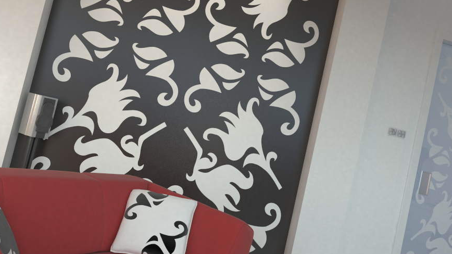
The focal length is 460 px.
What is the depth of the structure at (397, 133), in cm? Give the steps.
Opposite edges: (388, 131), (405, 134)
True size ≈ 16.2 cm
Size in the image = √((405 - 388)² + (134 - 131)²) = 17 px
Depth = focal length × true size / size in the image = 460 × 16.2 / 17 = 438.4 cm
